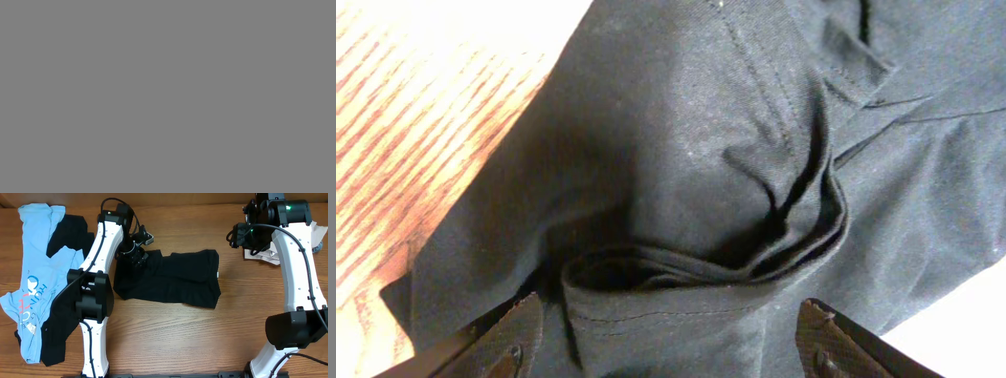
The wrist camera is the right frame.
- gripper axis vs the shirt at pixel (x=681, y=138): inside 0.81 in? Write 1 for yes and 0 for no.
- 0
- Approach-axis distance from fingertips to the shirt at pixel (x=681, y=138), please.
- 2.3 in forward.
